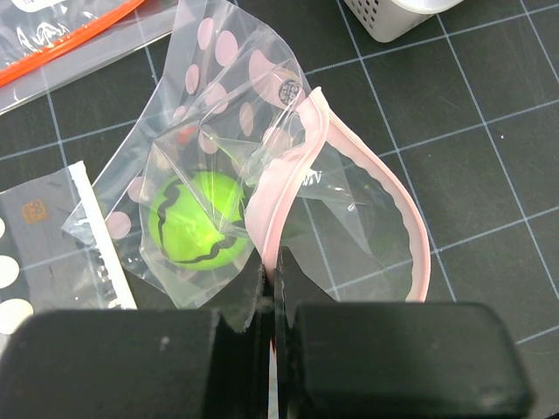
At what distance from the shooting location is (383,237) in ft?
1.099

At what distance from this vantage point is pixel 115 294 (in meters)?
0.307

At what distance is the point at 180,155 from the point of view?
13.36 inches

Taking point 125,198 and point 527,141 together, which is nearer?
point 125,198

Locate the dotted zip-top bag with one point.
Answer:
(218, 105)

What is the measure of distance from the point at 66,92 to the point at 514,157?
46.1cm

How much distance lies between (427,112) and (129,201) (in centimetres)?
31.4

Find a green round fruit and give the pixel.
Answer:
(194, 218)

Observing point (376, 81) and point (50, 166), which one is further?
point (376, 81)

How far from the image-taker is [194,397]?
0.030 m

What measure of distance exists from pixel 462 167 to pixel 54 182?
40.2cm

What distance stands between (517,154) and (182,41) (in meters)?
0.373

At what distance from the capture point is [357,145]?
160 mm

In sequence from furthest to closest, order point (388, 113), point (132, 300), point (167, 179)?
point (388, 113)
point (167, 179)
point (132, 300)

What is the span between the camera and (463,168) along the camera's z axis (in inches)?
13.86

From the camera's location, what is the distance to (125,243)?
315mm

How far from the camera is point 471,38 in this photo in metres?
0.377

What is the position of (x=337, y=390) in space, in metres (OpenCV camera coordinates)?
(0.005, 0.015, 0.029)

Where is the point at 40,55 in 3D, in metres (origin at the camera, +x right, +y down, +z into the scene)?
(-0.235, -0.153, 0.333)
